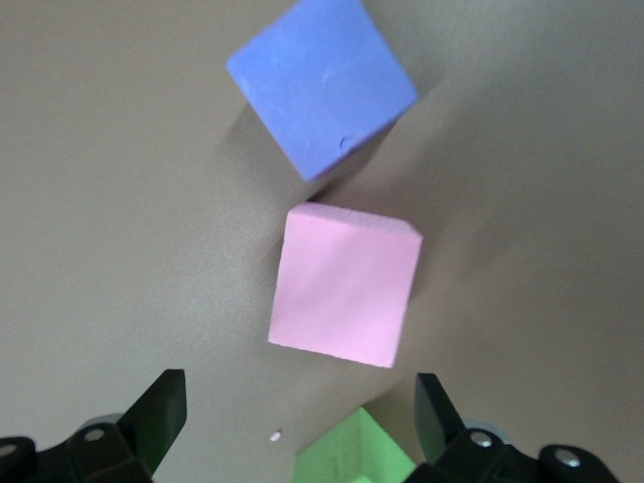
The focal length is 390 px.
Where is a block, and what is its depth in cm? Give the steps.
Location: (320, 75)
Endpoints: (263, 121), (381, 36)
Size in the image = sqrt((381 - 263)**2 + (121 - 36)**2) = 145 px
Physical size ~ 5.7 cm
Distance = focal length * physical size / size in the image = 390 * 5.7 / 145 = 15.3 cm
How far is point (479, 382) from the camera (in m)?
0.241
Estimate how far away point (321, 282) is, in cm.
17.3
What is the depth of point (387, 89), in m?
0.155
